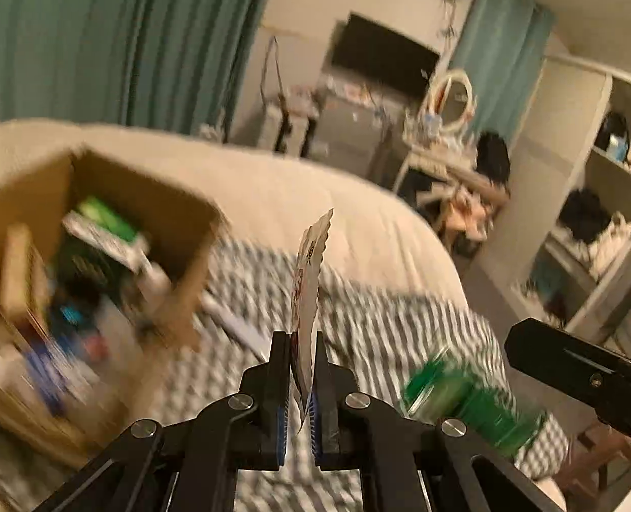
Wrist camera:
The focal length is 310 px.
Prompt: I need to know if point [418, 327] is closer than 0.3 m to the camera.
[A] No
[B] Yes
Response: A

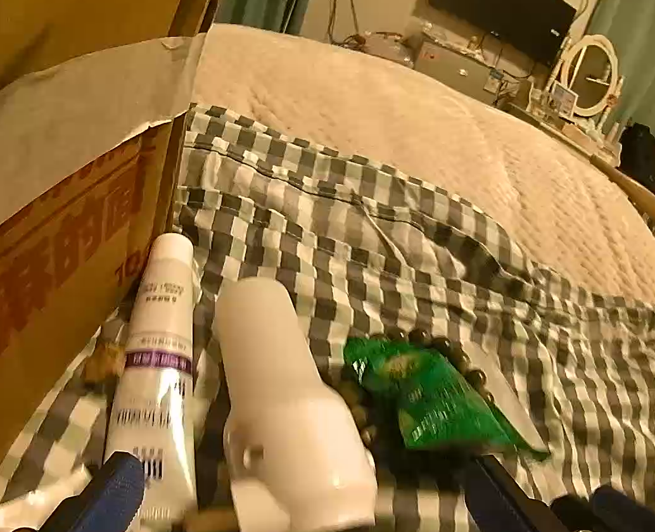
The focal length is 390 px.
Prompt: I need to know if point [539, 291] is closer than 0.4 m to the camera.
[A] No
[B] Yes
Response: B

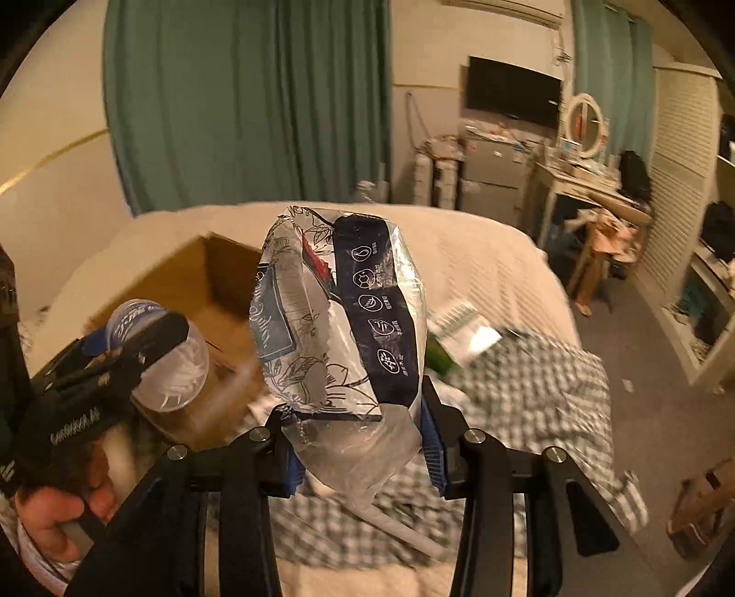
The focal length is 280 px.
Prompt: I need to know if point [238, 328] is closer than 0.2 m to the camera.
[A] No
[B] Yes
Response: A

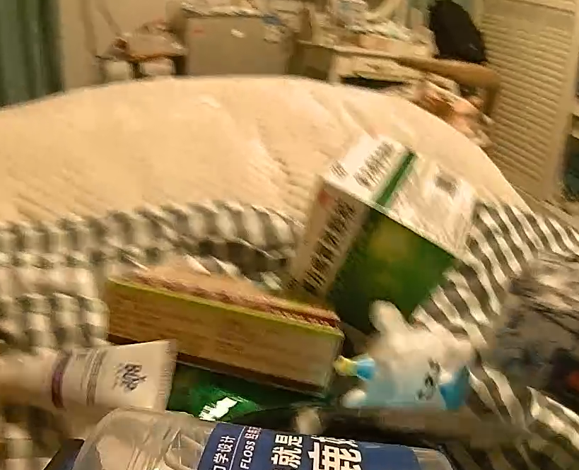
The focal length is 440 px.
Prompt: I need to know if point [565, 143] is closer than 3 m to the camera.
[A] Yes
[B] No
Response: A

